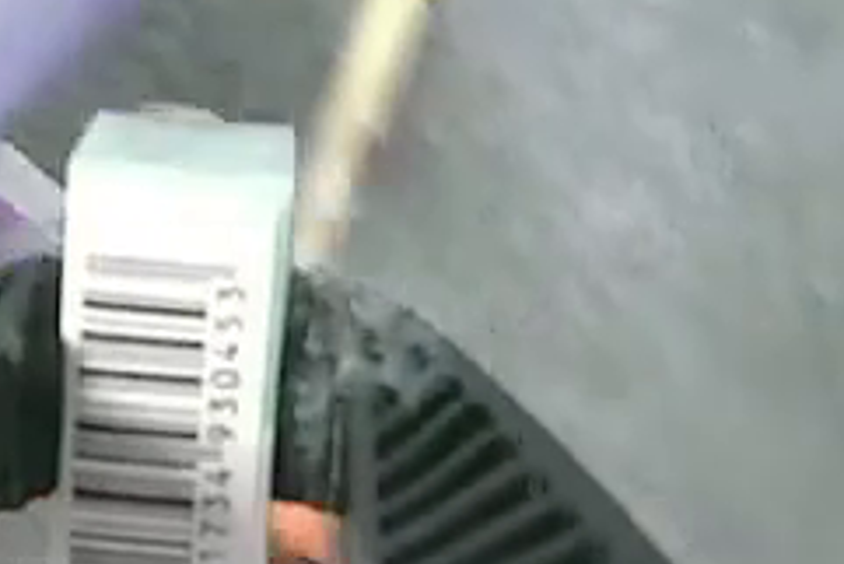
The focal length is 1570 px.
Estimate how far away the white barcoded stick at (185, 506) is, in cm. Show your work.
True span ≈ 1.6 cm
Endpoints: (53, 500), (263, 510)
Span in the image = sqrt((263 - 53)^2 + (510 - 500)^2) = 210 px
Distance from the camera = focal length * true span / span in the image = 1570 * 1.6 / 210 = 12.0 cm
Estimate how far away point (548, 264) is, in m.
0.330
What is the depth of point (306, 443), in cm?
11.9
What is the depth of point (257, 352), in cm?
11.8
